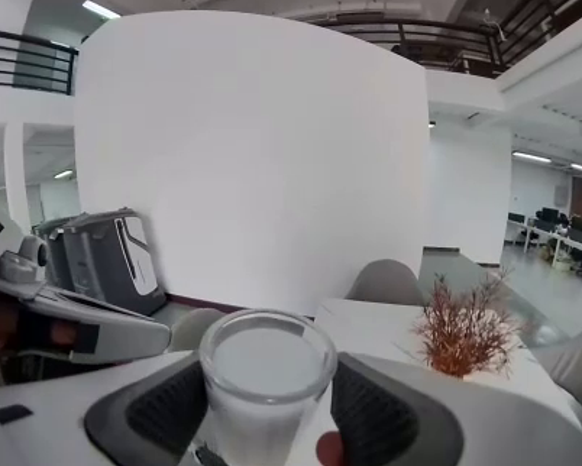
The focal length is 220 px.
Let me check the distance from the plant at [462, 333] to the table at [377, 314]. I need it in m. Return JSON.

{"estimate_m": 0.41}

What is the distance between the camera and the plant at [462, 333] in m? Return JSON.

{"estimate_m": 0.32}

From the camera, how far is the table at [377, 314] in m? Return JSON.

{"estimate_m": 0.71}

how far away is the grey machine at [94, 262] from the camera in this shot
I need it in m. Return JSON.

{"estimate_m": 1.30}

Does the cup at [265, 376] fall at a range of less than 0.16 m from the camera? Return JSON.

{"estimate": true}

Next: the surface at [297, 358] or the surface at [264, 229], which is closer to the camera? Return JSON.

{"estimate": "surface at [297, 358]"}

